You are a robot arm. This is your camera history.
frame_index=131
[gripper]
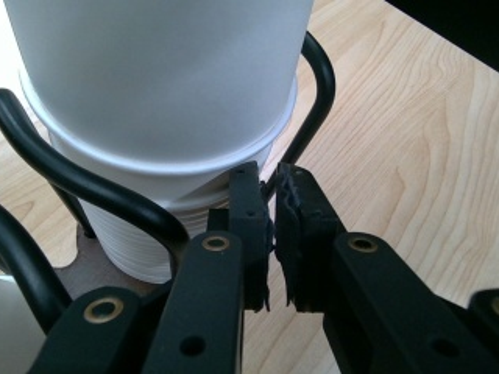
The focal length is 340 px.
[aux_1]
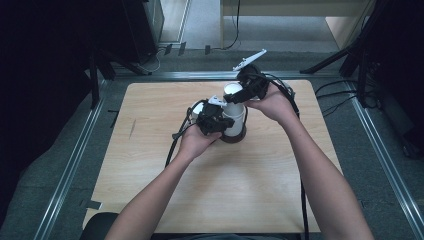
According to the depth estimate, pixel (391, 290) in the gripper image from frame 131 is 5.9 centimetres from the camera.
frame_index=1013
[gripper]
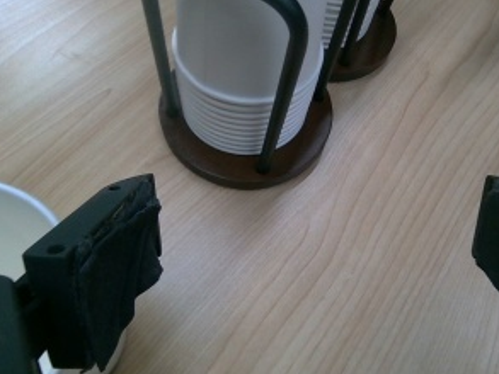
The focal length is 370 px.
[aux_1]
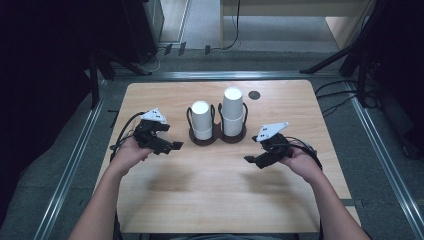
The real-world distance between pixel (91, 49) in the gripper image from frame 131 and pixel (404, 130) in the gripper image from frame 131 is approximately 27.9 centimetres.
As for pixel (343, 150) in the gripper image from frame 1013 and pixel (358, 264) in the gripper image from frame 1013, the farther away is pixel (343, 150) in the gripper image from frame 1013.
